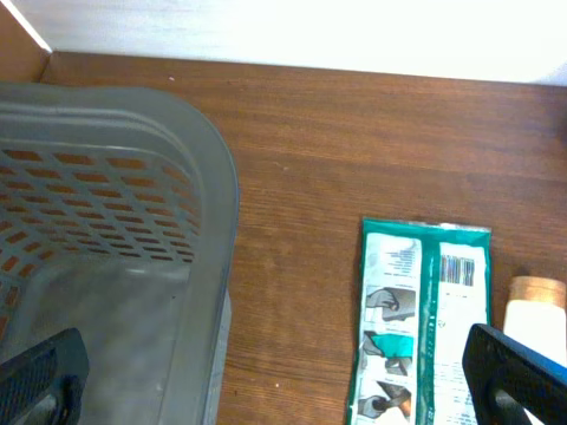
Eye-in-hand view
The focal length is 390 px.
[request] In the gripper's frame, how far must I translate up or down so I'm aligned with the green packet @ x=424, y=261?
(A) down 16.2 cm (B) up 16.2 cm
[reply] A
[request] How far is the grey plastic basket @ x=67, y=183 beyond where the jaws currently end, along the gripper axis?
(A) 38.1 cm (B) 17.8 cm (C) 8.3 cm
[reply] B
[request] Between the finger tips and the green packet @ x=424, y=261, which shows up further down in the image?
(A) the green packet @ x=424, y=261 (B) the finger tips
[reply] B
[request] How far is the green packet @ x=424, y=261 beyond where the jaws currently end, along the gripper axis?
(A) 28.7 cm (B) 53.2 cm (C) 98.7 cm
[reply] A
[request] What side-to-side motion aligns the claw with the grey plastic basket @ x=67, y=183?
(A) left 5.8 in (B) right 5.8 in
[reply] A
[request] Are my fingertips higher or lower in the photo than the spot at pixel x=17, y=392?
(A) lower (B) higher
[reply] B
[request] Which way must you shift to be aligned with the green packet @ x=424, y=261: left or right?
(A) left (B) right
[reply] B
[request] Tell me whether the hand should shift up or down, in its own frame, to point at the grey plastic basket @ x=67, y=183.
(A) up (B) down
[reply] B
